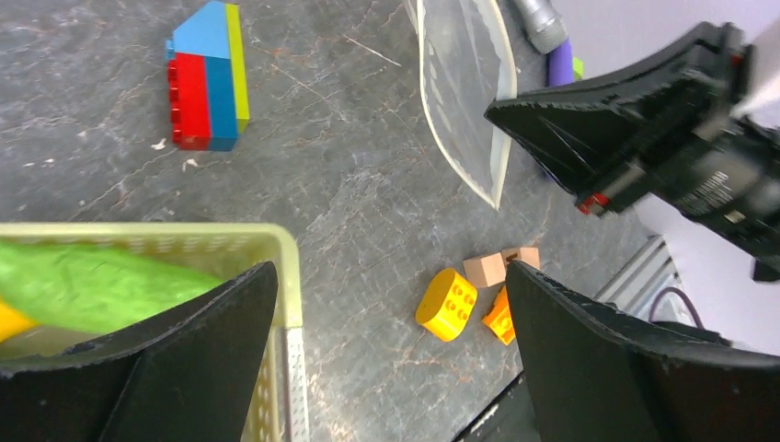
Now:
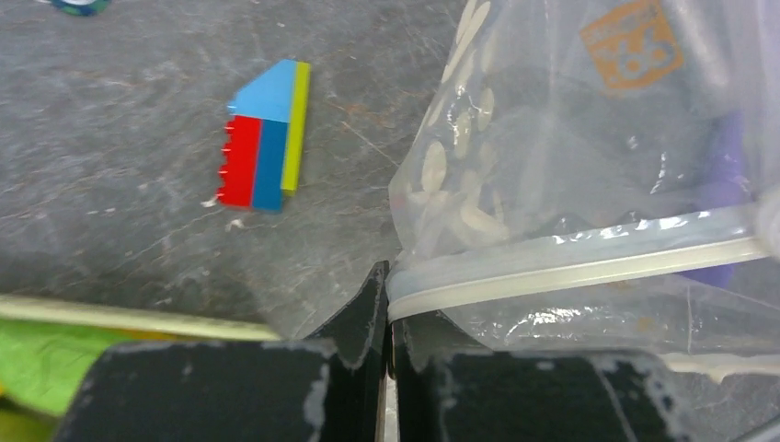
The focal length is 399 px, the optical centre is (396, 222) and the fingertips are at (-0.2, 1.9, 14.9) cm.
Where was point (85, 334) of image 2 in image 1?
[93, 249]
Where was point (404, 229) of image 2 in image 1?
[345, 153]
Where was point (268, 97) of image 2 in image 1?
[205, 35]
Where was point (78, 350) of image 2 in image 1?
[94, 260]
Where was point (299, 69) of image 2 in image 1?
[229, 10]
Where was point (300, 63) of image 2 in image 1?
[229, 5]
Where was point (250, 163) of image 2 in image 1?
[202, 97]
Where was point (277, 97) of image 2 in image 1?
[214, 35]
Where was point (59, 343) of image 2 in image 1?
[72, 256]
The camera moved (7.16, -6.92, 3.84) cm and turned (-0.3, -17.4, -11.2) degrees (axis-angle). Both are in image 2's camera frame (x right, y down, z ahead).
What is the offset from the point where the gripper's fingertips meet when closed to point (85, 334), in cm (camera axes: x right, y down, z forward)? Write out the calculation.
In image 1: (93, 249)
Lens distortion: small
Corrected for the turn = (93, 249) rotated by (0.3, 17.4, 11.2) degrees = (252, 203)
Disparity in x = 252 - 85 = 167 px
Pixels from centre = 252 - 396 = -144 px
Depth = (focal length × move right - pixels from centre × move ahead) / disparity = (399 × 7.16 - (-144) × 3.84) / 167 = (2856.84 - (-552.96)) / 167 = 3409.8 / 167 = 20.4 cm
Right of the camera ≈ -16.1 cm
Down from the camera ≈ 5.8 cm
Offset = (right, down, depth) - fingertips = (-16.1, 5.8, 20.4) - (-0.2, 1.9, 14.9) = (-15.9, 3.9, 5.5) cm
Would closing now pinch that exact spot? no
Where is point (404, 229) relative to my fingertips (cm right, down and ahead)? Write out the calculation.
In image 1: (345, 153)
Lens distortion: small
Corrected for the turn = (345, 153) rotated by (0.3, 17.4, 11.2) degrees = (481, 153)
Disparity in x = 481 - 404 = 77 px
Pixels from centre = 481 - 396 = 85 px
Depth = (focal length × move right - pixels from centre × move ahead) / disparity = (399 × 7.16 - 85 × 3.84) / 77 = (2856.84 - 326.4) / 77 = 2530.44 / 77 = 32.9 cm
Right of the camera = (x - centre x) × depth / focal length = (404 - 396) × 32.9 / 399 = 0.7 cm
Down from the camera = (y - centre y) × depth / focal length = (229 - 222) × 32.9 / 399 = 0.6 cm
Offset = (right, down, depth) - fingertips = (0.7, 0.6, 32.9) - (-0.2, 1.9, 14.9) = (0.9, -1.3, 18.0) cm
Would closing now pinch that exact spot? no
